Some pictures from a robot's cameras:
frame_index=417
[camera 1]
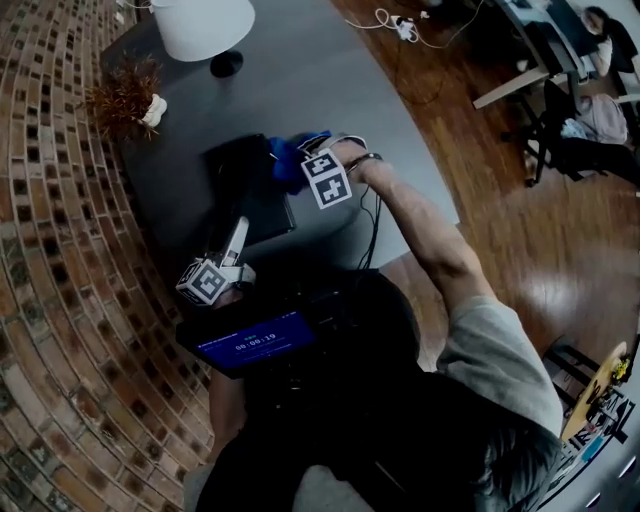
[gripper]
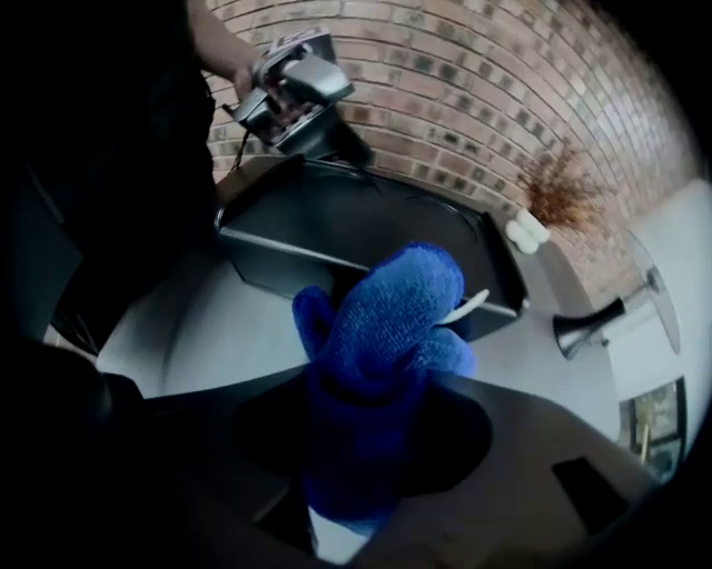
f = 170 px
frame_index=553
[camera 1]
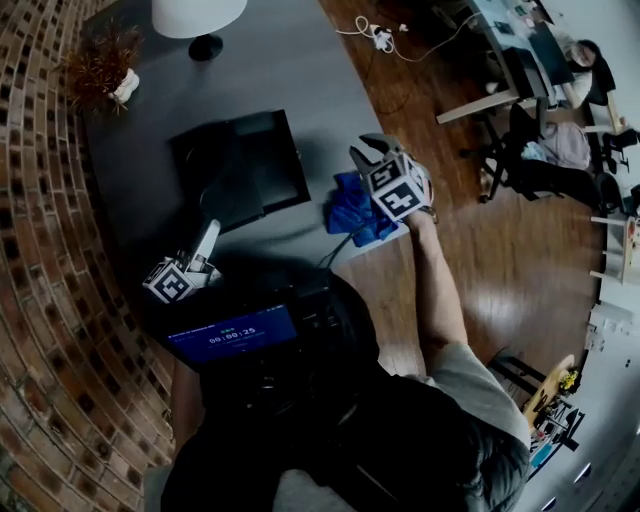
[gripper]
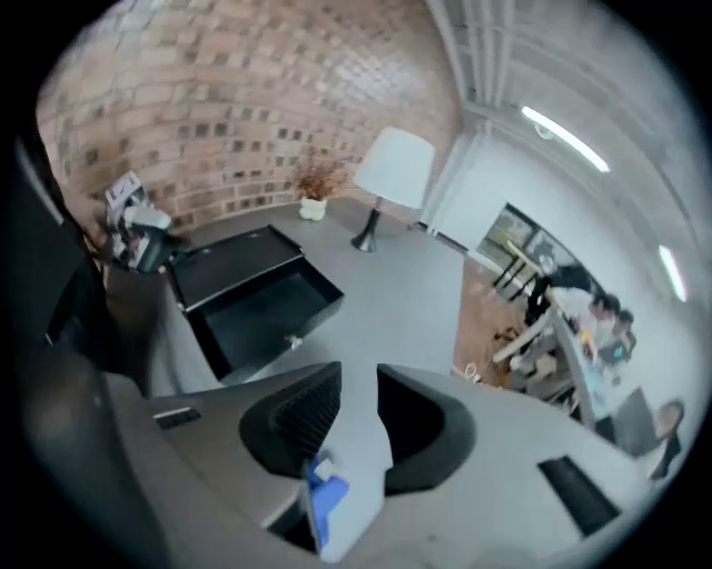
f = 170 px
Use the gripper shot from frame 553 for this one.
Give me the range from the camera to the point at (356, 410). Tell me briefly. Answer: Around 21.2 centimeters.
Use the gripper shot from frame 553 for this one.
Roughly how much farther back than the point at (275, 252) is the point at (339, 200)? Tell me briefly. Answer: About 60.1 centimeters further away.
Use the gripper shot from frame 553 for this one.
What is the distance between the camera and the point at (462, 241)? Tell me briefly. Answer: Approximately 311.2 centimeters.
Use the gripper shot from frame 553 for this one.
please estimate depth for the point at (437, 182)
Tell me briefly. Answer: About 286.3 centimeters.
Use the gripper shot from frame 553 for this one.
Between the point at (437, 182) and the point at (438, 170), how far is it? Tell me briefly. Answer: About 31.4 centimeters, straight-line.
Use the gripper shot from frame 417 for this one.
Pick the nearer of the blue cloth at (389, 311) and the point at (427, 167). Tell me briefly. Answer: Going with the blue cloth at (389, 311).
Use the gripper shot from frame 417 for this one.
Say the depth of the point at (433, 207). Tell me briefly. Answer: Its depth is about 15.8 centimeters.
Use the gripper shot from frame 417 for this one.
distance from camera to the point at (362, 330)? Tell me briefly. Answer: 6.9 centimeters from the camera.
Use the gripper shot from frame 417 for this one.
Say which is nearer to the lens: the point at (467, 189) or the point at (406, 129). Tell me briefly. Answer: The nearer one is the point at (406, 129).
